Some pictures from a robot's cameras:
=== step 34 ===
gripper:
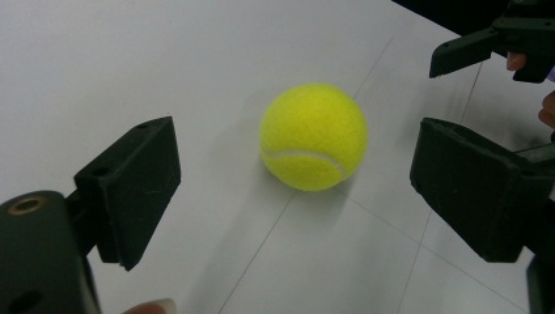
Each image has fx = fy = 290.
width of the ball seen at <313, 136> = 62 mm.
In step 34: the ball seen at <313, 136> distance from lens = 149 mm.
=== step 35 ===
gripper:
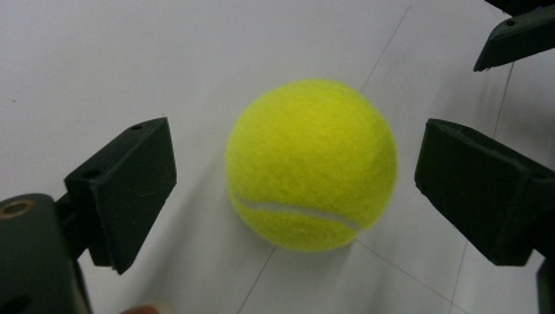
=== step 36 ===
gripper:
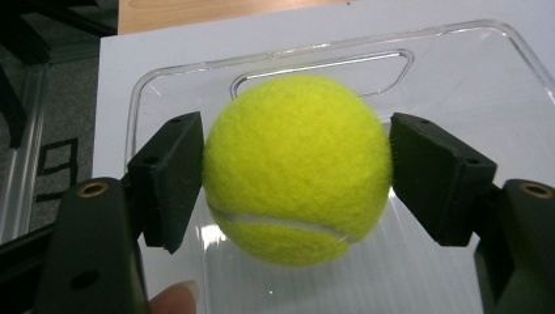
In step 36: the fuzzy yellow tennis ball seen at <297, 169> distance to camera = 68 mm.
